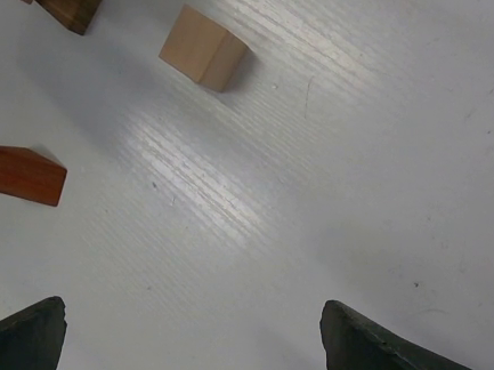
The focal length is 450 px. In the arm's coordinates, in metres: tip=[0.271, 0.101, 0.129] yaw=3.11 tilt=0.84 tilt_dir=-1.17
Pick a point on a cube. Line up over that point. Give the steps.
Cube: at (201, 49)
Spot straight below the gripper: (288, 260)
Gap right in the picture ~ -0.038 m
Gap up in the picture ~ 0.110 m
Picture right, in the arm's axes = (cos(yaw), sin(yaw)) = (cos(3.11), sin(3.11)) = (-1.000, 0.032)
Picture up, in the arm's axes = (-sin(yaw), cos(yaw)) = (-0.032, -1.000)
Move = gap right * picture right + gap up * picture up = -0.038 * (-1.000, 0.032) + 0.110 * (-0.032, -1.000) = (0.034, -0.111) m
Goal = tip + move = (0.271, 0.101) + (0.034, -0.111) = (0.305, -0.010) m
Length of the move = sqrt(0.034**2 + (-0.111)**2) = 0.116 m
Lined up already (within 0.02 m)? 0.116 >= 0.02, so no
